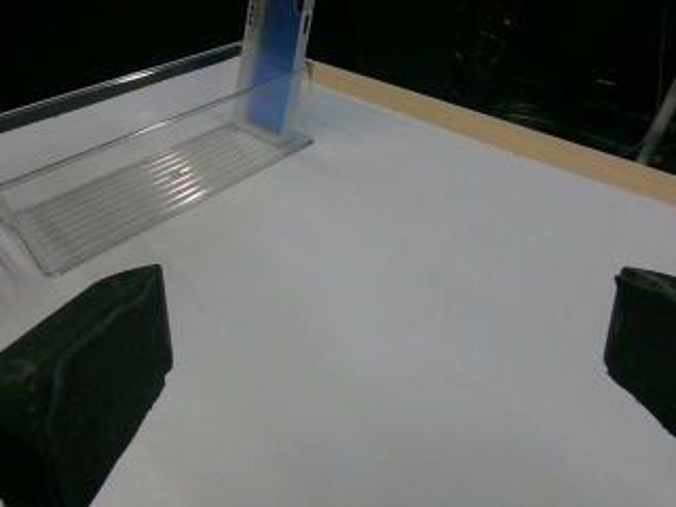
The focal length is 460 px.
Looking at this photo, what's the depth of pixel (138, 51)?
Close to 957 mm.
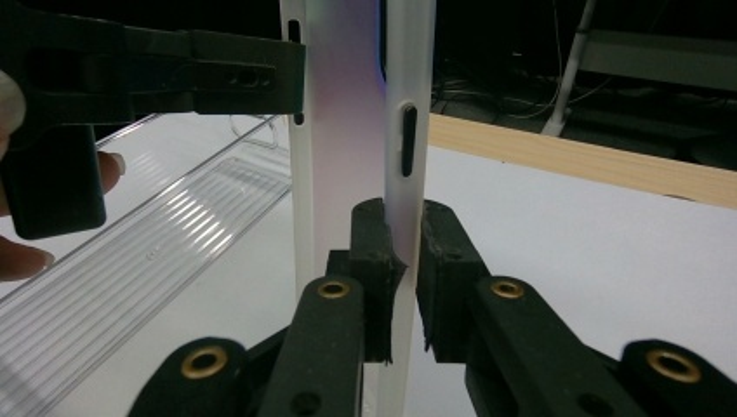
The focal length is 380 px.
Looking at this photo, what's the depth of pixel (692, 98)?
Close to 1632 mm.
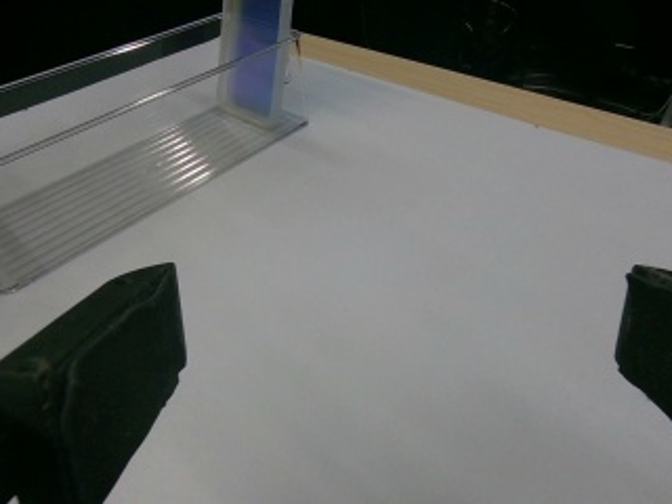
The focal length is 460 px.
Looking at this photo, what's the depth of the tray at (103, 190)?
Close to 335 mm.
